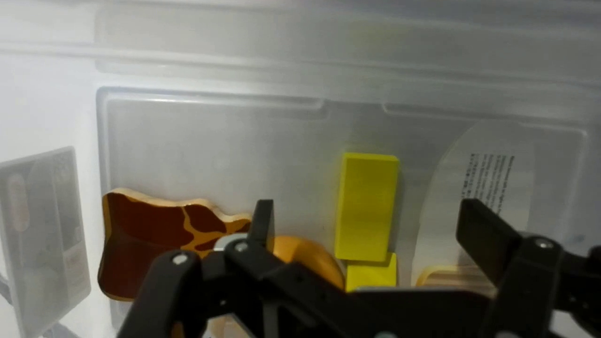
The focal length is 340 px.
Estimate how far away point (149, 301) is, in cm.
9.0
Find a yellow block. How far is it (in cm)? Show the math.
Position in the image: (370, 169)
Endpoints: (359, 260), (372, 154)
Span in pixels = sqrt((372 - 359)**2 + (260 - 154)**2) = 107 px
Real span ~ 6.3 cm
Distance = focal length * real span / span in pixels = 340 * 6.3 / 107 = 20.0 cm
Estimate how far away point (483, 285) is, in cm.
20.7
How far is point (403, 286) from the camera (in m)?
0.221
